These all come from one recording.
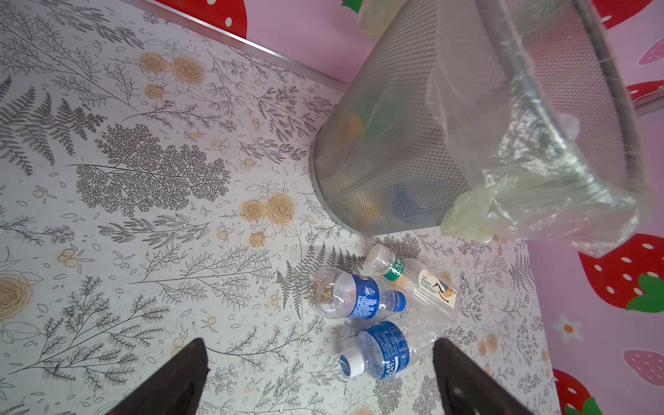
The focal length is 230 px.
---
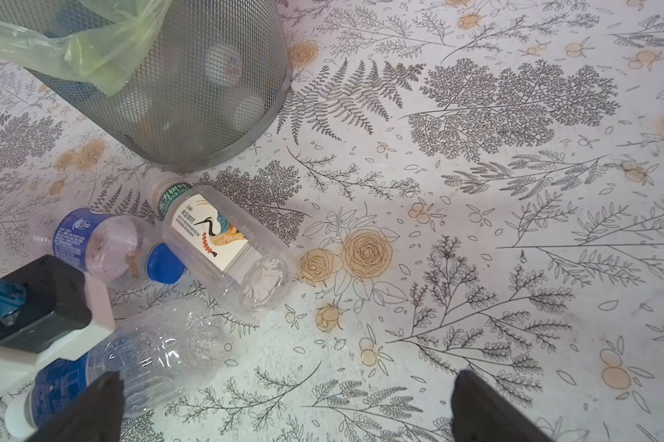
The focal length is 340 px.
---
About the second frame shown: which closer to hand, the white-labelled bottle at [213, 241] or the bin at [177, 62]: the white-labelled bottle
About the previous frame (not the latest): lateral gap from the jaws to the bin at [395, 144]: 7.2 cm to the right
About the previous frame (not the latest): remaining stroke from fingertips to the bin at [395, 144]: 16.6 cm
